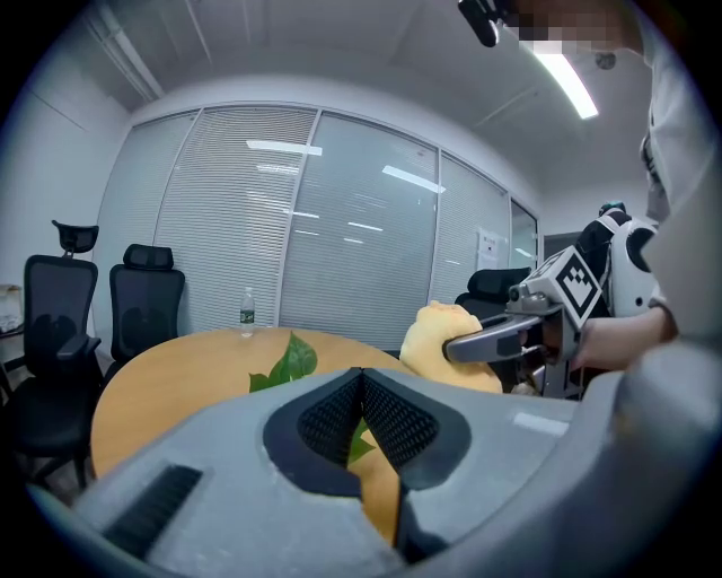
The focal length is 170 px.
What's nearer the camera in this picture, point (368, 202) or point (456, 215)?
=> Point (368, 202).
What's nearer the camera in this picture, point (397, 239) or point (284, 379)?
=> Point (284, 379).
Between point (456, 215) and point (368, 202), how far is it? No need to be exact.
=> 86 centimetres.
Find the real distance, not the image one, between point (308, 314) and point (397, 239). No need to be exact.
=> 84 centimetres.
